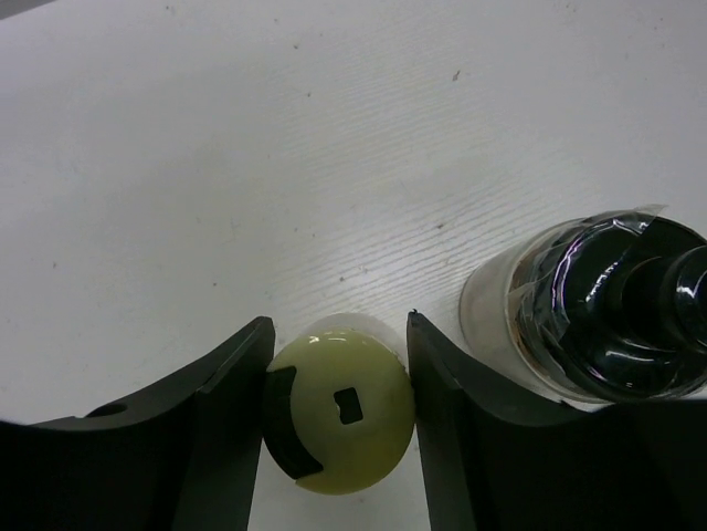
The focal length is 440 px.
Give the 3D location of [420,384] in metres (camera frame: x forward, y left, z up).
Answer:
(0.115, -0.017, -0.030)

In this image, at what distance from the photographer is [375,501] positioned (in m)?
0.218

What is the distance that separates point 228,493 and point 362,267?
0.156 metres

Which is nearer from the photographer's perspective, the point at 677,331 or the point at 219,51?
the point at 677,331

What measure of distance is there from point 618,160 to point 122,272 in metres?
0.284

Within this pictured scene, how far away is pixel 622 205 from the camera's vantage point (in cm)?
23.7

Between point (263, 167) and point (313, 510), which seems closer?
point (313, 510)

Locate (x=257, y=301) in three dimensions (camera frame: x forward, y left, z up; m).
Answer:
(0.235, 0.053, -0.017)

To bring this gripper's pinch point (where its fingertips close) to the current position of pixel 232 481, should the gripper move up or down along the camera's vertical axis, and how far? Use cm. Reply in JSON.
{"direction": "down", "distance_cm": 2.7}

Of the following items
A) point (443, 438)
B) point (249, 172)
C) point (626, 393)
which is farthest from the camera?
point (249, 172)

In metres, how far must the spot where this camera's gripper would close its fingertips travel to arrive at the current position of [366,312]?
0.084

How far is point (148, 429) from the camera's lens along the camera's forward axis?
0.059 metres

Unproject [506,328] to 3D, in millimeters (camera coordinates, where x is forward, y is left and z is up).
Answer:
(149, -52, -20)

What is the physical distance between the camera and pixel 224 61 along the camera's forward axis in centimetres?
25.8

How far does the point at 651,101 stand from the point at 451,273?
6.04 inches

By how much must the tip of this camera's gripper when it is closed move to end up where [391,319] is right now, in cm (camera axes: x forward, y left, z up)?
(8.2, -2.4, -0.7)

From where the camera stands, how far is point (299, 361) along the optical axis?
0.403ft

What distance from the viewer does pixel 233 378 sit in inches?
3.80

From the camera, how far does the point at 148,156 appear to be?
0.821ft

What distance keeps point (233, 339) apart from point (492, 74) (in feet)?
0.715

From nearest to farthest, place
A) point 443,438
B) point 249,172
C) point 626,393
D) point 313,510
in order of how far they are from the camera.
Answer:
point 443,438 → point 626,393 → point 313,510 → point 249,172

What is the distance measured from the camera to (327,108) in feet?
0.823

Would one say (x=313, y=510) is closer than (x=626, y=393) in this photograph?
No

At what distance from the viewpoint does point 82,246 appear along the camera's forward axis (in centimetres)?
24.3

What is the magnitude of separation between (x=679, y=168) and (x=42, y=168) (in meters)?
0.364

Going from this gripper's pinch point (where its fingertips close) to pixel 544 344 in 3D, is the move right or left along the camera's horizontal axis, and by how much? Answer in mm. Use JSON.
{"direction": "right", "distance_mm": 61}

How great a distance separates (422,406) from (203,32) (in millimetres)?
257
